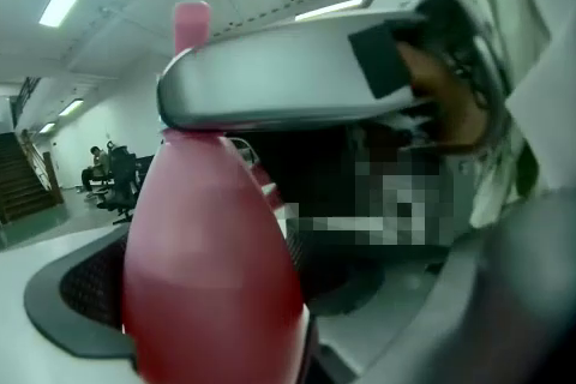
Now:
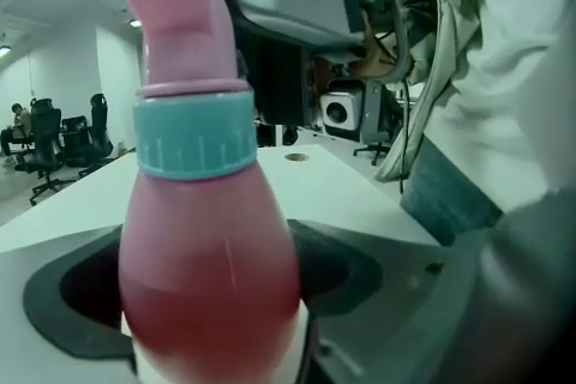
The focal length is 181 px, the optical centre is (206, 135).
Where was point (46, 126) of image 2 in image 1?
[123, 168]
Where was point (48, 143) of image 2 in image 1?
[126, 184]
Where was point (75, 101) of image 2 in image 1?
[146, 142]
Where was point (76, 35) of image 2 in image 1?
[140, 84]
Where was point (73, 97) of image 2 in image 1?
[145, 139]
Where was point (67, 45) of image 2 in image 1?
[134, 93]
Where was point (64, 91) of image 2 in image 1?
[136, 134]
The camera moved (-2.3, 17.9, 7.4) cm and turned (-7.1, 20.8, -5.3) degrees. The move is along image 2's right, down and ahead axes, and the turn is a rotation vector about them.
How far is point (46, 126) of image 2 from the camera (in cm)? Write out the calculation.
Same point in image 1: (123, 168)
Lens distortion: too large to triangulate
Estimated depth ≈ 163.0 cm
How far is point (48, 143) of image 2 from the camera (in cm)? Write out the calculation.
Same point in image 1: (126, 184)
Lens distortion: too large to triangulate
Estimated depth ≈ 165.0 cm
